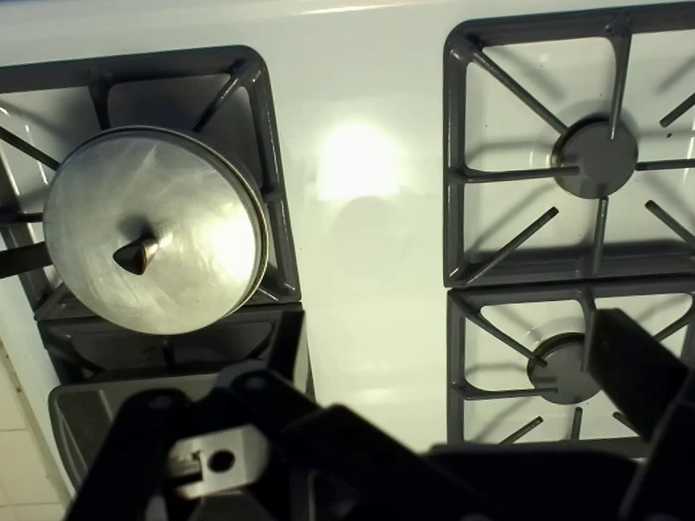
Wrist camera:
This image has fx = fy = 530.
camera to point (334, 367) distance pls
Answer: 555 millimetres
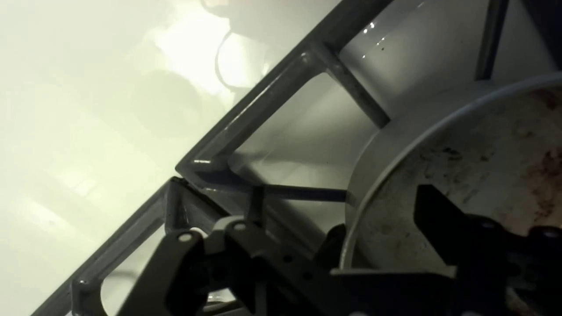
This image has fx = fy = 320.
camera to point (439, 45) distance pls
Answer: 199 millimetres
